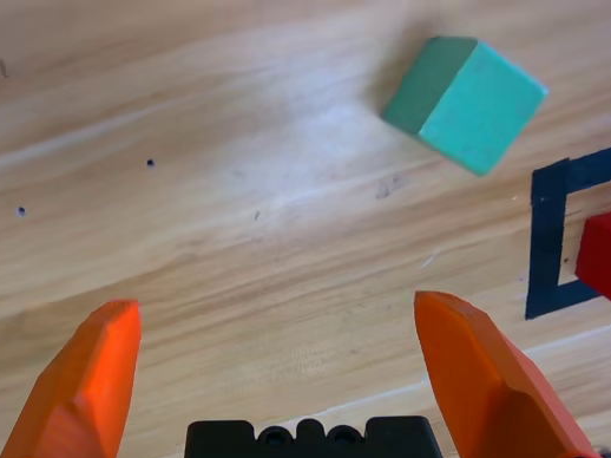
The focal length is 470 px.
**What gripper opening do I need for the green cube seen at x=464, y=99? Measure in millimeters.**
about 56 mm

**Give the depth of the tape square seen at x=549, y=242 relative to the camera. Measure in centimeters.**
about 27.0 cm

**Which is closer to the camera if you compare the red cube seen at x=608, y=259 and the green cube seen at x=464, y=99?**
the green cube

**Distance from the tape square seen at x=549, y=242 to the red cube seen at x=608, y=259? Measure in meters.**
about 0.030 m

